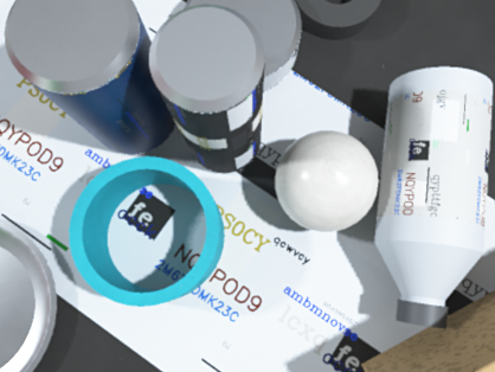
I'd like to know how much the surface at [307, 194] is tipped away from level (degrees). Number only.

39

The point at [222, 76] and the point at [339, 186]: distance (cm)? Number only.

10

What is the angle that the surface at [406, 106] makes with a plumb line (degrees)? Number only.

35

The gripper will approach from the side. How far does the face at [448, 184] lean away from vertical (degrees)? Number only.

86

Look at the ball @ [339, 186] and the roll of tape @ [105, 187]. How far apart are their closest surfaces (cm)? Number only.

4

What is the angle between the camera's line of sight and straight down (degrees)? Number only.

11

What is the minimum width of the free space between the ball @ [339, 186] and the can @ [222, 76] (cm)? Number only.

2

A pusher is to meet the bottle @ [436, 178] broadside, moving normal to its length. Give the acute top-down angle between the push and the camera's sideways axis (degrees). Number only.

13

